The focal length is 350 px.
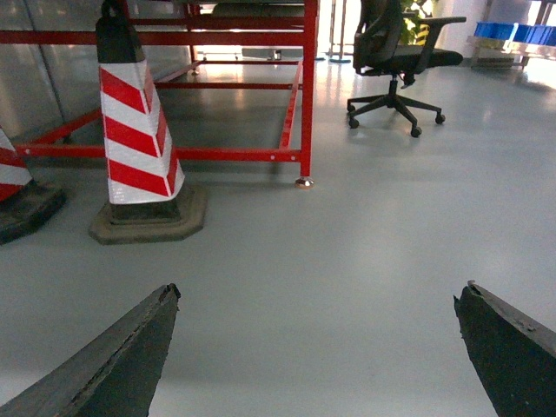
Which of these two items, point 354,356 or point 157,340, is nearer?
point 157,340

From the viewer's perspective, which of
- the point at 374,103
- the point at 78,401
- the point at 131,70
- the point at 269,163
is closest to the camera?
the point at 78,401

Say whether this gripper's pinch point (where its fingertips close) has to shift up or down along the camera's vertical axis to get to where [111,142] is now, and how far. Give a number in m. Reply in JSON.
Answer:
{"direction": "up", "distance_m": 0.246}

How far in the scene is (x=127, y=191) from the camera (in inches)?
43.25

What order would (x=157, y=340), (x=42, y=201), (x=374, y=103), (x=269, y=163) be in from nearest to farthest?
(x=157, y=340) → (x=42, y=201) → (x=269, y=163) → (x=374, y=103)

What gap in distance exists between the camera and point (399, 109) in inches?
82.32

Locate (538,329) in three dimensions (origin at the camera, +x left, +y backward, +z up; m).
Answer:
(-0.057, -0.077, -0.025)

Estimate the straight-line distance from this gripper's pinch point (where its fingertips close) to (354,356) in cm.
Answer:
73.3

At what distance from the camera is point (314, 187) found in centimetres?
143.7

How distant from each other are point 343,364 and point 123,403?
0.741 meters

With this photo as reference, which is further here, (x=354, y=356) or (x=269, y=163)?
(x=269, y=163)

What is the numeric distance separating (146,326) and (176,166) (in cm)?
119.6

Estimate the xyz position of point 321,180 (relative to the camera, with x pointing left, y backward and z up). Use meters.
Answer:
(-0.161, -1.496, 0.156)

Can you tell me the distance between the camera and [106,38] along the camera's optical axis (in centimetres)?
93.5

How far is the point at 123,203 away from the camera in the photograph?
1114 millimetres

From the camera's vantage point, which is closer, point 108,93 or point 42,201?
point 108,93

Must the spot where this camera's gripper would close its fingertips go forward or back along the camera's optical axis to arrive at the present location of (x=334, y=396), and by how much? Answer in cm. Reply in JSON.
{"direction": "forward", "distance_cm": 58.6}

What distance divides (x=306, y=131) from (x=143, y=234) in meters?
0.685

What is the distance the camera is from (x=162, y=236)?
1105mm

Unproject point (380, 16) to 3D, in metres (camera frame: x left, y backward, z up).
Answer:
(-0.510, -1.812, 1.049)

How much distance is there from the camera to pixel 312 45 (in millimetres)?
1153

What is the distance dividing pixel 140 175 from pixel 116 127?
154 mm

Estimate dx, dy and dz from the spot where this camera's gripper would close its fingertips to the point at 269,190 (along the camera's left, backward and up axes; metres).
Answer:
(0.065, -1.313, 0.128)

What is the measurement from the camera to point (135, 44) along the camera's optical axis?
974 millimetres

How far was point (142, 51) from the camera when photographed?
102.3cm

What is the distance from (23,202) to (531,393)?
145.5 centimetres

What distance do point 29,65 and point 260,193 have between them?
4.250 feet
